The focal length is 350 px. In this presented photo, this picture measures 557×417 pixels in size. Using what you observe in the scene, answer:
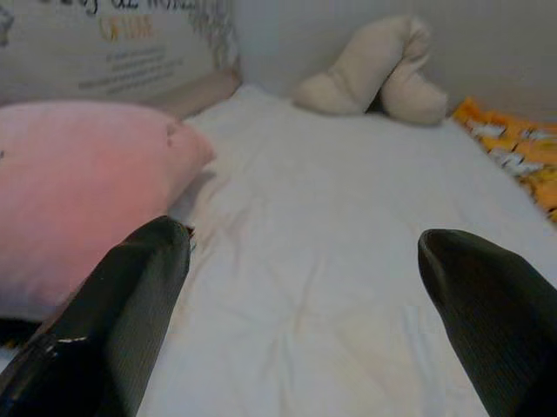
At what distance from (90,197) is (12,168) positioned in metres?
0.075

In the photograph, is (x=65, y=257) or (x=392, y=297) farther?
(x=392, y=297)

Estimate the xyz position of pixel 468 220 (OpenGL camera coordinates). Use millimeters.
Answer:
(322, -21, -587)

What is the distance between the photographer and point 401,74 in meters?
1.078

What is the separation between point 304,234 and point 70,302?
45.3 centimetres

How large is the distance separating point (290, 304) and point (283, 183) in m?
0.303

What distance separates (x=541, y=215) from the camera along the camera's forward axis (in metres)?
0.621

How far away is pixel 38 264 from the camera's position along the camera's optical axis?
262 millimetres

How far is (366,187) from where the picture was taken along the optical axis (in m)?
0.666

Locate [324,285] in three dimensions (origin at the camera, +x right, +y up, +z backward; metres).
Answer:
(0.056, -0.092, -0.415)

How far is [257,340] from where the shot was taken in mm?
338

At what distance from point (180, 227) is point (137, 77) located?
2.653ft

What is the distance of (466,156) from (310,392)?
77.0cm

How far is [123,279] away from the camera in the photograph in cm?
6.7

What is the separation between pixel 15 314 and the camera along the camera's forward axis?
26.9 centimetres

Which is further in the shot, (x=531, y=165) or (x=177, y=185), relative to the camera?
(x=531, y=165)

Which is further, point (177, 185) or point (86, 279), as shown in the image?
point (177, 185)

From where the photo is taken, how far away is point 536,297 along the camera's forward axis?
0.211ft

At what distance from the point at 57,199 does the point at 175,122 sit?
25.4 cm

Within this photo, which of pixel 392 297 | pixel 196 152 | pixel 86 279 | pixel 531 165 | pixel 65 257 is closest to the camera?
pixel 86 279

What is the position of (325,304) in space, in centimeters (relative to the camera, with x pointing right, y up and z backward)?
(5.4, -10.8, -38.9)

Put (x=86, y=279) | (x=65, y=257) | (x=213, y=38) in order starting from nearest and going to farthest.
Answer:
(x=86, y=279), (x=65, y=257), (x=213, y=38)

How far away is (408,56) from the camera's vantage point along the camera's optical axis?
1.073 metres
